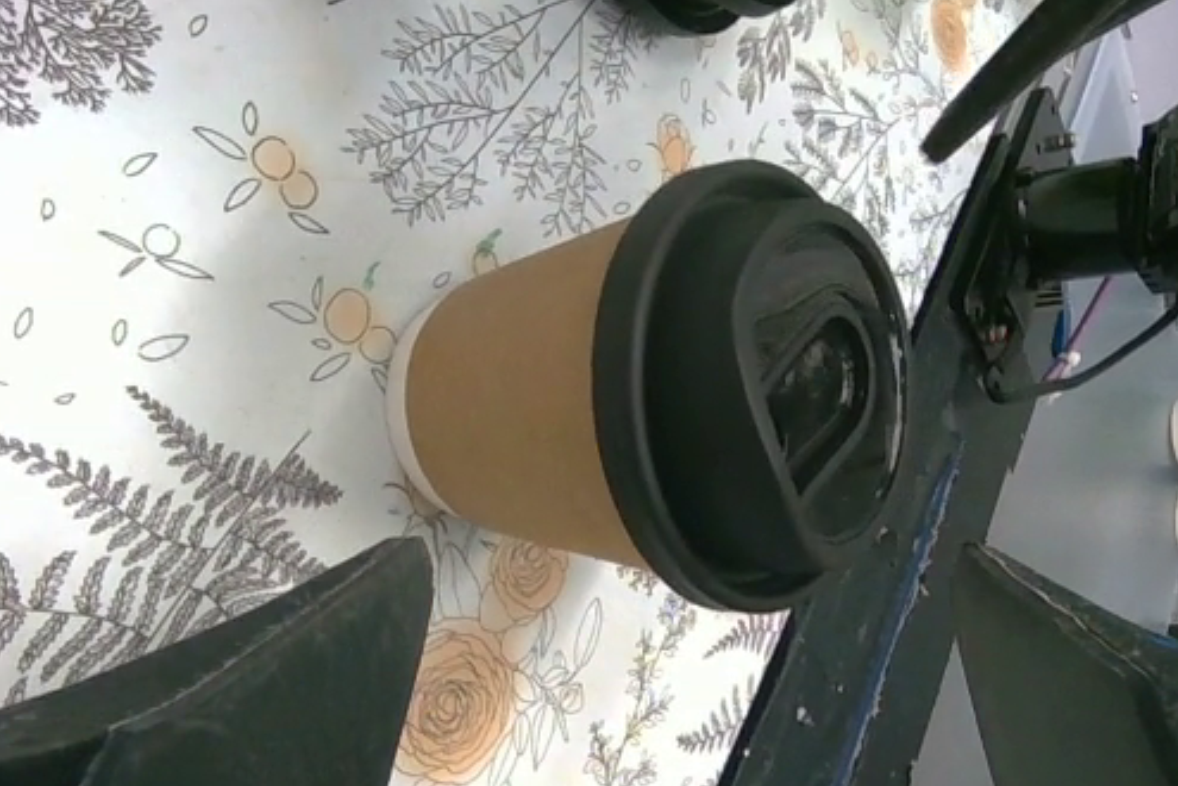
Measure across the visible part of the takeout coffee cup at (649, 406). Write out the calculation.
Actual size ≈ 7.8 cm
Edges: (596, 556), (736, 163)
Apparent size = √((736 - 596)² + (556 - 163)²) = 417 px
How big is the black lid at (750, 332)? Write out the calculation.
Actual size ≈ 8.3 cm
Edges: (750, 163), (750, 608)
Apparent size = 608 - 163 = 445 px
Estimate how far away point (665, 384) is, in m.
0.155
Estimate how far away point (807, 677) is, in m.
0.369
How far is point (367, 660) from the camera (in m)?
0.122
